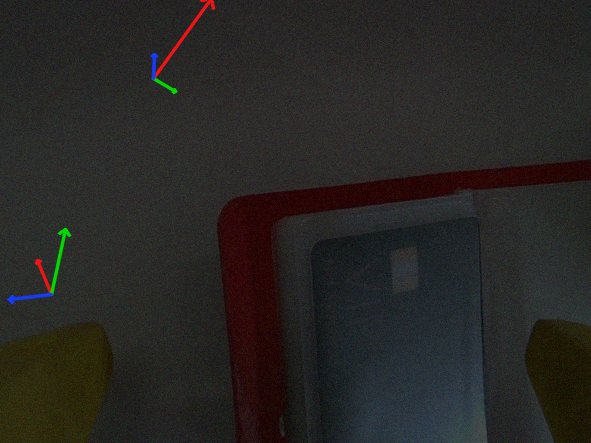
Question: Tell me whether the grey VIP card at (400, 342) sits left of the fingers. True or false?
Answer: False.

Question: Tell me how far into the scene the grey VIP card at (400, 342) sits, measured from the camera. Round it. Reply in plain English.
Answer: The grey VIP card at (400, 342) lies at roughly 10 cm from the camera.

